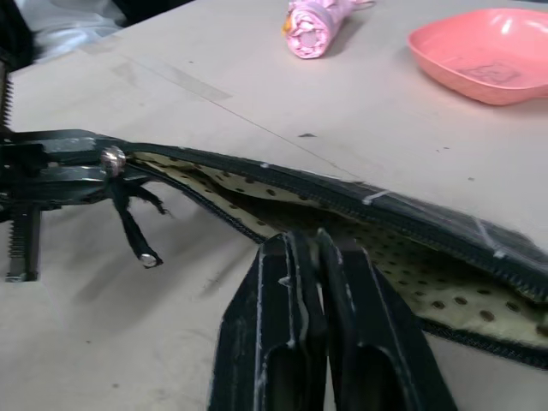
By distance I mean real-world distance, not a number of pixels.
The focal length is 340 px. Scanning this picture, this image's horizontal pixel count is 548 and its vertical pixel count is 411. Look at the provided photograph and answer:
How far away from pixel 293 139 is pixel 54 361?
22.7 centimetres

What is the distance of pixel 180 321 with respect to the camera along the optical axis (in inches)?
7.41

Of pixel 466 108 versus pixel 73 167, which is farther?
pixel 466 108

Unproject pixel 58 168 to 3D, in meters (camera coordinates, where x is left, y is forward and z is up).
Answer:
(0.102, 0.159, 0.018)

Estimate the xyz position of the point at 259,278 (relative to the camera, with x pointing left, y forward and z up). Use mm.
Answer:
(2, 69, -15)

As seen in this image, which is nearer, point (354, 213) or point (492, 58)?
point (354, 213)

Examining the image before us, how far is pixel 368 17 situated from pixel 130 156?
1.386 feet

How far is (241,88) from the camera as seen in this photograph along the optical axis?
1.191ft

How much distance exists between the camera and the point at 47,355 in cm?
18.4

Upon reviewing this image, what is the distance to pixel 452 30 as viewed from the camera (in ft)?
1.111

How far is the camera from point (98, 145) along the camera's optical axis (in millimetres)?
155

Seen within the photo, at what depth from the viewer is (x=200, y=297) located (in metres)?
0.197

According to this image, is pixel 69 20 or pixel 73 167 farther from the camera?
pixel 69 20

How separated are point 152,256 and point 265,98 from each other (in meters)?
0.227

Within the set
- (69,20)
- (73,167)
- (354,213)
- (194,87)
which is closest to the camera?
(354,213)

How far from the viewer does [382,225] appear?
0.292 ft

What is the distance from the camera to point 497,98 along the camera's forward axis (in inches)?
10.81

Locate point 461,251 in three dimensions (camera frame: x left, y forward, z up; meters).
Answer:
(-0.046, 0.081, -0.011)

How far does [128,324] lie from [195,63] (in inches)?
13.23

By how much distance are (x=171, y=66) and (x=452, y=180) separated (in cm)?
35.5

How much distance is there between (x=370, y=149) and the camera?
270mm

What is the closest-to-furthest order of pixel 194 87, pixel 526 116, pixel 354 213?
pixel 354 213 → pixel 526 116 → pixel 194 87

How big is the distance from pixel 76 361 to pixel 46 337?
0.093 ft
